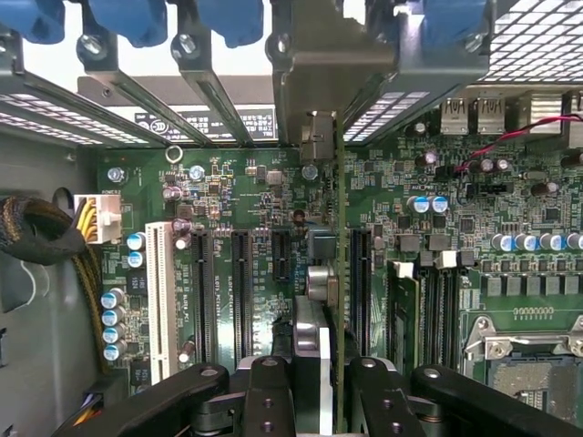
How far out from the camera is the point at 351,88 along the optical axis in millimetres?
94

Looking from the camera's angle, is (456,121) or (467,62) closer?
(467,62)

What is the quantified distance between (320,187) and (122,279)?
11.4 cm

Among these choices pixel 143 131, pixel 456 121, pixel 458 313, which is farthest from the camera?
pixel 458 313

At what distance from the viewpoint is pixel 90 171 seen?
185 millimetres

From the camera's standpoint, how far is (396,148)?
18.6 cm

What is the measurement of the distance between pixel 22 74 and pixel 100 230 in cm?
9.6

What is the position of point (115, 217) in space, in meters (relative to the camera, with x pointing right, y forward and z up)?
(-0.085, 0.173, 0.003)

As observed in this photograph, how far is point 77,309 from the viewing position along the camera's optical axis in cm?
17.7

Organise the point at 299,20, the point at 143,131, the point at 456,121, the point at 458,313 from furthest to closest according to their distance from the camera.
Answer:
the point at 458,313 > the point at 456,121 > the point at 143,131 > the point at 299,20

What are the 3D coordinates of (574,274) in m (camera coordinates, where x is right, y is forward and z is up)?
(0.152, 0.190, -0.028)

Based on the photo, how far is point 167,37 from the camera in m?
0.07

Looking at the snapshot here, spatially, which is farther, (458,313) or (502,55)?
(458,313)

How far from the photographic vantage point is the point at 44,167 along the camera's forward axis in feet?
0.50

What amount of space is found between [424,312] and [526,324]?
0.187 feet

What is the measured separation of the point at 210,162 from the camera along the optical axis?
0.604 feet

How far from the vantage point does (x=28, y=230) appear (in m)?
0.13

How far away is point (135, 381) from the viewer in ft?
0.61

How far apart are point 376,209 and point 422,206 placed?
0.02m

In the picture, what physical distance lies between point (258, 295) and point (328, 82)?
126 millimetres

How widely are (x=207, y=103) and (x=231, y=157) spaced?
7.8cm

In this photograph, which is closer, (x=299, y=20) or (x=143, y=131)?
(x=299, y=20)

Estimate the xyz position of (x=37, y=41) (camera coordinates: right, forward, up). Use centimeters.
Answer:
(-5.1, 7.1, 3.7)
